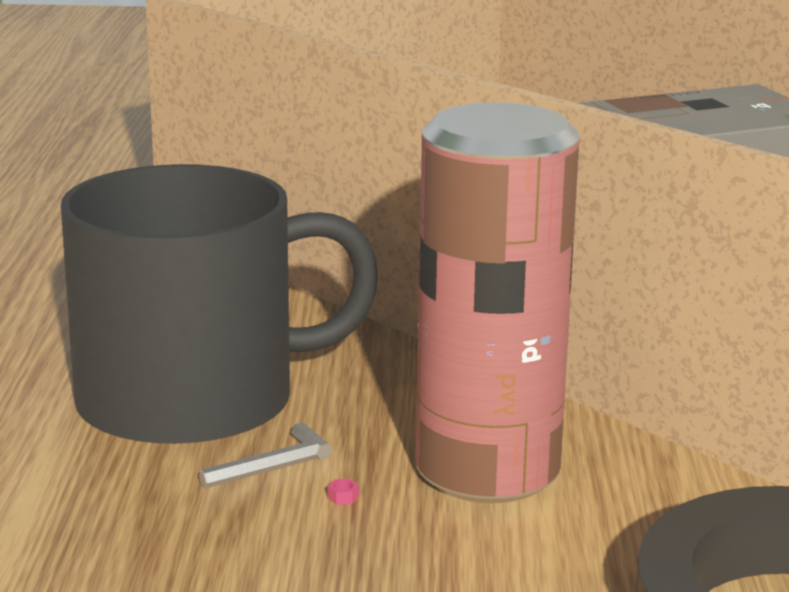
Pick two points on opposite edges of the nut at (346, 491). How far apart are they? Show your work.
Physical span ≈ 1.1 cm
Opposite edges: (327, 491), (358, 491)
Span in the image = 358 - 327 = 31 px
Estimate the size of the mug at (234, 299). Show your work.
Physical span ≈ 12.1 cm
Opposite edges: (67, 311), (375, 289)
Span in the image = √((375 - 67)² + (311 - 289)²) = 309 px
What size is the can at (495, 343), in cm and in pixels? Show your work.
Physical span ≈ 14.0 cm
Opposite edges: (492, 503), (501, 103)
Span in the image = √((501 - 492)² + (503 - 103)²) = 400 px
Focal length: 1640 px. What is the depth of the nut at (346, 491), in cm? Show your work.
Depth = focal length · physical span / span in the image = 1640 · 1.1 / 31 = 58.2 cm
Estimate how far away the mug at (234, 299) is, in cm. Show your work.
Depth = focal length · physical span / span in the image = 1640 · 12.1 / 309 = 64.2 cm
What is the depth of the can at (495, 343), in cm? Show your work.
Depth = focal length · physical span / span in the image = 1640 · 14.0 / 400 = 57.4 cm
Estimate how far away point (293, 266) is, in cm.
76.3
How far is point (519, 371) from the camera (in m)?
0.56
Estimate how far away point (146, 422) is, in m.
0.62
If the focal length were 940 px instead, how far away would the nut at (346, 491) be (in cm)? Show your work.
Depth = focal length · physical span / span in the image = 940 · 1.1 / 31 = 33.4 cm
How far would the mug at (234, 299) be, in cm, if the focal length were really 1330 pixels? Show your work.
Depth = focal length · physical span / span in the image = 1330 · 12.1 / 309 = 52.1 cm
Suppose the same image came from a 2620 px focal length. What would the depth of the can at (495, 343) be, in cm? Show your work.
Depth = focal length · physical span / span in the image = 2620 · 14.0 / 400 = 91.7 cm
